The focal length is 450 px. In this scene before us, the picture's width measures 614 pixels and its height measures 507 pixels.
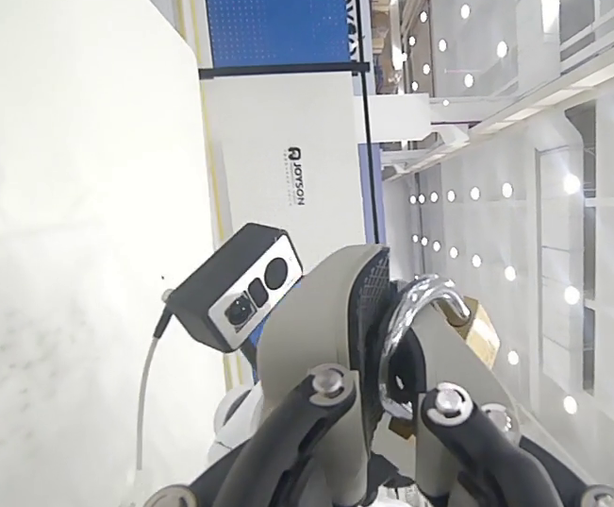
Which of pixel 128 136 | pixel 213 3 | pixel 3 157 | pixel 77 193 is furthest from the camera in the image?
pixel 213 3

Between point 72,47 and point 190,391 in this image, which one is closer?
point 72,47

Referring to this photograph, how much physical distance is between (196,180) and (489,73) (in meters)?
5.705

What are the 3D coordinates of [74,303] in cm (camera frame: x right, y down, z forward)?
(-16.4, 3.6, 35.1)

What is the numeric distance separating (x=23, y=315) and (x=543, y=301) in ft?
18.944

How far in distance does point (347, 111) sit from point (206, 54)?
38.15 inches

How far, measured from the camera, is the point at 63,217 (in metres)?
0.350

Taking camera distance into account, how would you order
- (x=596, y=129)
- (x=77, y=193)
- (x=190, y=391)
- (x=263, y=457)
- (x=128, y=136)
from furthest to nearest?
(x=596, y=129) > (x=190, y=391) > (x=128, y=136) > (x=77, y=193) > (x=263, y=457)

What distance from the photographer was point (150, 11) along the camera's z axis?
0.549 m

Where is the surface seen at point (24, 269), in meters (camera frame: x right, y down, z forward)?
(-0.169, 0.010, 0.301)

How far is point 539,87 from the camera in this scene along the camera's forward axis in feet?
14.742

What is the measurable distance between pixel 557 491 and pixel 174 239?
21.44 inches

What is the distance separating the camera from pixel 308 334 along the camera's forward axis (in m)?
0.107

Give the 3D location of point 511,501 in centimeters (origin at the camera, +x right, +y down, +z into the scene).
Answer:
(3.2, 4.0, 6.4)

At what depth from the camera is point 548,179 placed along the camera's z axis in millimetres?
4974

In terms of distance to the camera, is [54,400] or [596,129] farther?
[596,129]

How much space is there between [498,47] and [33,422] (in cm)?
604.6

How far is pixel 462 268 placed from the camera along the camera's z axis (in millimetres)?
6597

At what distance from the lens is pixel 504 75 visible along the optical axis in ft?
17.064

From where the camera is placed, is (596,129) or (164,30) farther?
(596,129)

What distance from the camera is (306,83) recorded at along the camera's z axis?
3087mm

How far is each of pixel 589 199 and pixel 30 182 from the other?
5.335 meters

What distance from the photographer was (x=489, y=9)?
5228 mm
